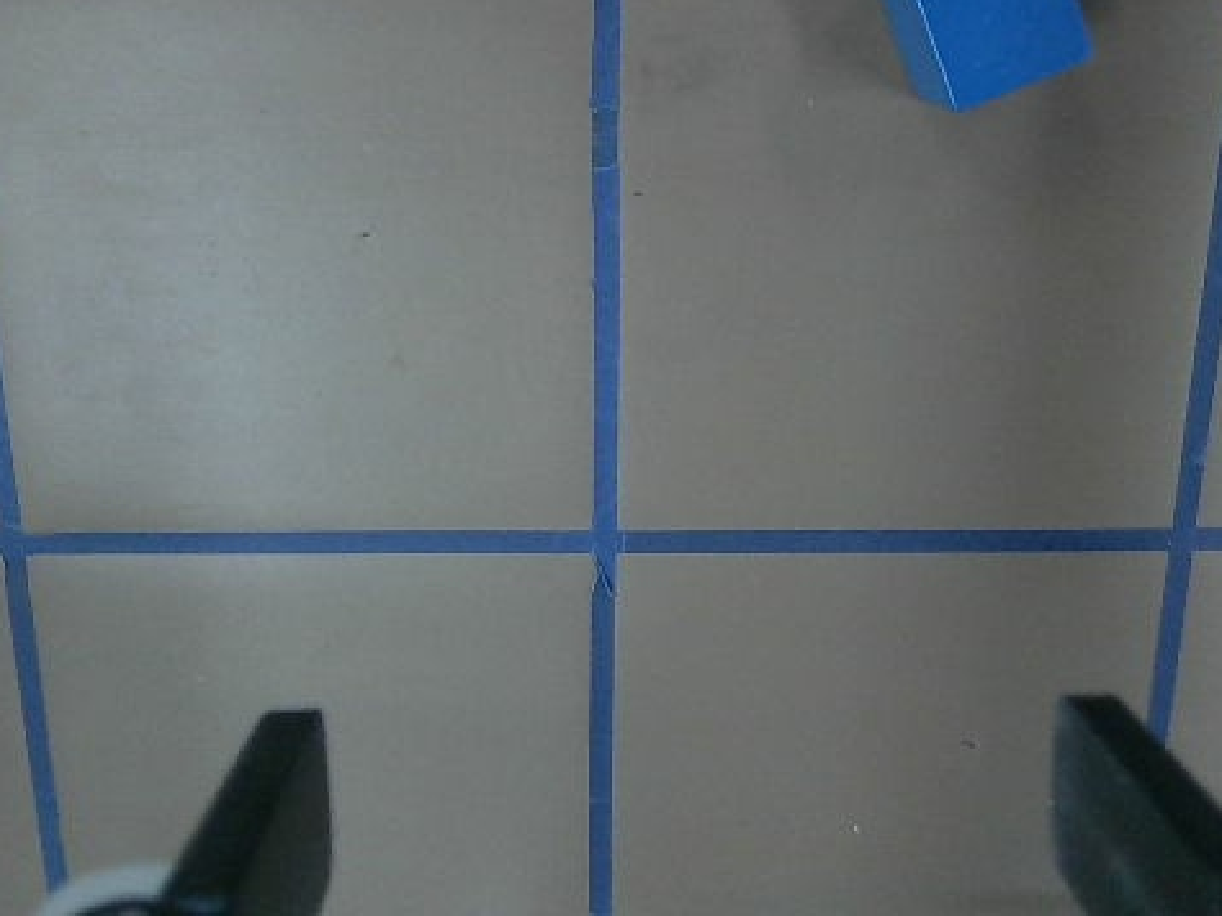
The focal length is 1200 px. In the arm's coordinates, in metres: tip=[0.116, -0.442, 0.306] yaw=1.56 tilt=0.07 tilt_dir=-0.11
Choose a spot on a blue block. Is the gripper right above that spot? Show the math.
Blue block: at (986, 21)
Where the gripper would land: (631, 301)
Error right in the image ≈ 0.117 m
Error up in the image ≈ 0.101 m
Image right, in the arm's axes = (cos(yaw), sin(yaw)) = (cos(1.56), sin(1.56)) = (0.011, 1.000)
Image up, in the arm's axes = (-sin(yaw), cos(yaw)) = (-1.000, 0.011)
Move = error right × image right + error up × image up = 0.117 × (0.011, 1.000) + 0.101 × (-1.000, 0.011) = (-0.100, 0.118) m
Goal = tip + move = (0.116, -0.442) + (-0.100, 0.118) = (0.016, -0.324) m
Distance to move = √((-0.100)² + 0.118²) = 0.155 m
Lined up (within 0.02 m)? 0.155 ≥ 0.02, so no
